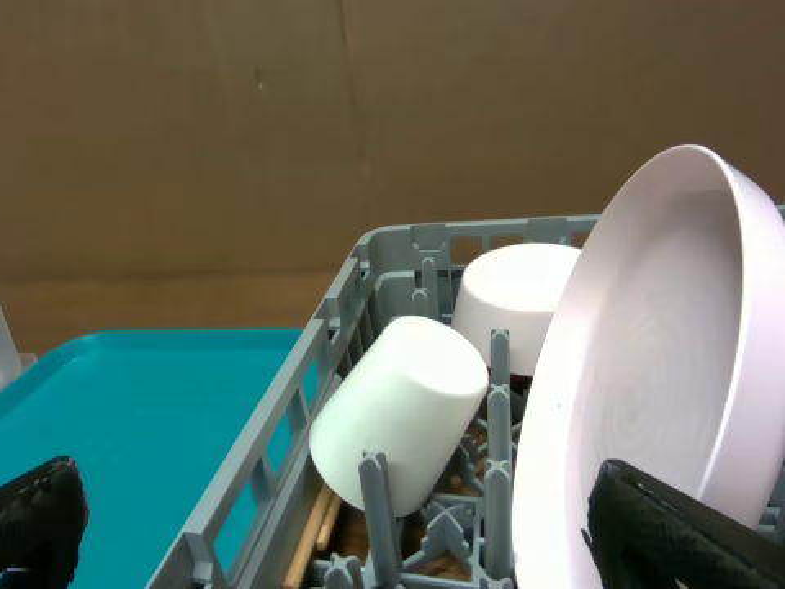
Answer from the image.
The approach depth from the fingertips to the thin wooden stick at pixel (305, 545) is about 11.9 cm.
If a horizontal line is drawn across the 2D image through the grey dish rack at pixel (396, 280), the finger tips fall below it.
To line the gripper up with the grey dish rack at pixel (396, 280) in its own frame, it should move 5.2 cm to the right and 11.6 cm down.
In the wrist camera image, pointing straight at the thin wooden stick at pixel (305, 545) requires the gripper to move down.
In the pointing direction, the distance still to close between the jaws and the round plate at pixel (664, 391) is 10.1 cm.
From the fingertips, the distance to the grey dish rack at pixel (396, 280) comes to 38.5 cm.
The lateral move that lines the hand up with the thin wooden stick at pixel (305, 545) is 1.6 cm to the left.
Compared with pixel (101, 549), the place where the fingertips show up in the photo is higher.
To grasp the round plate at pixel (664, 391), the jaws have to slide right.
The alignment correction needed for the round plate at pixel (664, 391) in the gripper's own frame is 12.9 cm to the right and 5.0 cm down.
